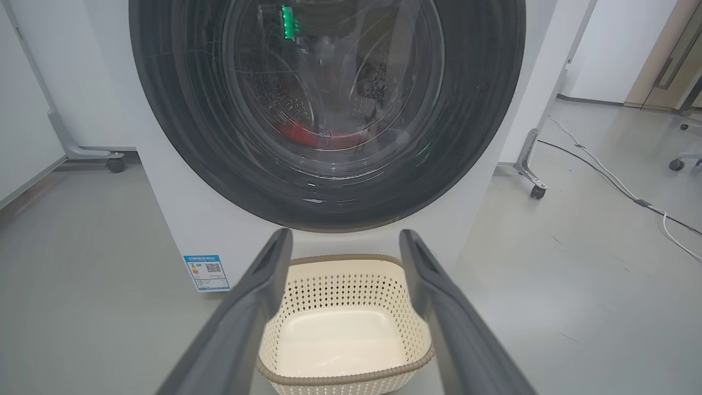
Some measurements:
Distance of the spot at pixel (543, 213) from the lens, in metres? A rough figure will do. 0.94 m.
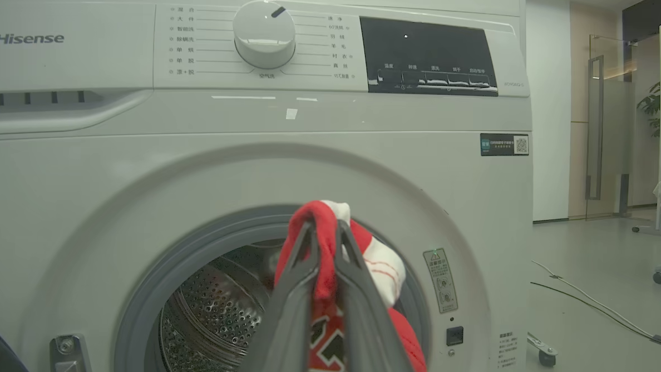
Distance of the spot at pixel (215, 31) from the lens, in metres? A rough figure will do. 0.21 m.
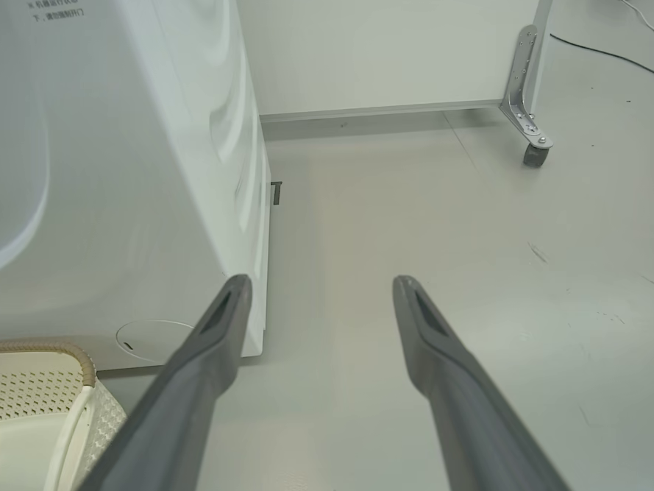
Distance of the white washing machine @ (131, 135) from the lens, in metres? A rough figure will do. 0.22 m.
